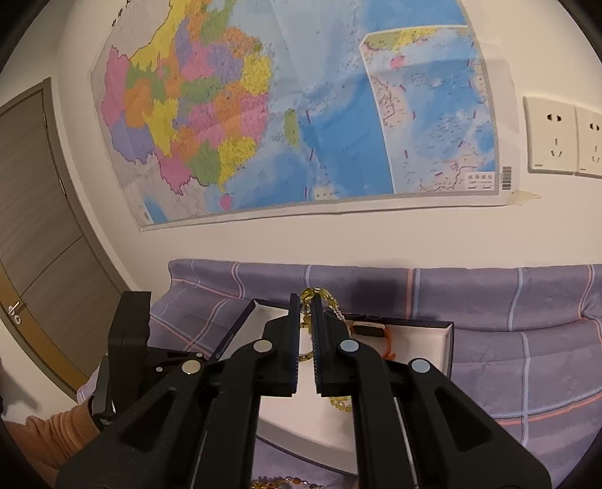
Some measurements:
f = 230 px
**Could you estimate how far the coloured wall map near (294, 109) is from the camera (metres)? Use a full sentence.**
The coloured wall map near (294, 109) has a depth from the camera of 0.248 metres.

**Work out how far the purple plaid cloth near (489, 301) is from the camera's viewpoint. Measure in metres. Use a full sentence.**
The depth at the purple plaid cloth near (489, 301) is 0.239 metres.

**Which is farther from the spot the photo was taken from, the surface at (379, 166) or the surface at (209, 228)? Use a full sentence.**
Ranking the surface at (379, 166) and the surface at (209, 228) by depth, the farther comes out as the surface at (209, 228).

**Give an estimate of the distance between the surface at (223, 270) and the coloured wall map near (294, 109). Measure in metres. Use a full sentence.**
The coloured wall map near (294, 109) lies at a distance from the surface at (223, 270) of about 0.366 metres.

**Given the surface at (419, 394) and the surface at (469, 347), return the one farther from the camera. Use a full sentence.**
Ranking the surface at (419, 394) and the surface at (469, 347) by depth, the farther comes out as the surface at (469, 347).

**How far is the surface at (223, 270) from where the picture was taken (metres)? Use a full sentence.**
The camera is separated from the surface at (223, 270) by 0.486 metres.

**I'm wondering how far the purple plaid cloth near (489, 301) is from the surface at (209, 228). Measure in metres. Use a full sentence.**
In the real scene, the surface at (209, 228) and the purple plaid cloth near (489, 301) are separated by 0.527 metres, point to point.

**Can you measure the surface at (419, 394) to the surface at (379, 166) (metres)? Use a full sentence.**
The surface at (419, 394) and the surface at (379, 166) sit about 0.247 metres from each other.

